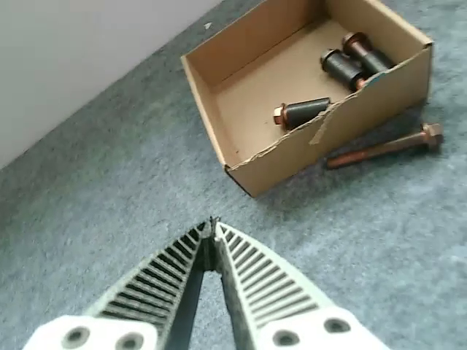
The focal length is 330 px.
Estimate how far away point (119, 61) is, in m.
0.451
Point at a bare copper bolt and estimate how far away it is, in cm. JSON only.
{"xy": [430, 136], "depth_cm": 20.7}
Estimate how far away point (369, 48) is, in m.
0.267
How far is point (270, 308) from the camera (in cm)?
8.5
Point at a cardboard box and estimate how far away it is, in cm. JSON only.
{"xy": [260, 65], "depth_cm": 33.4}
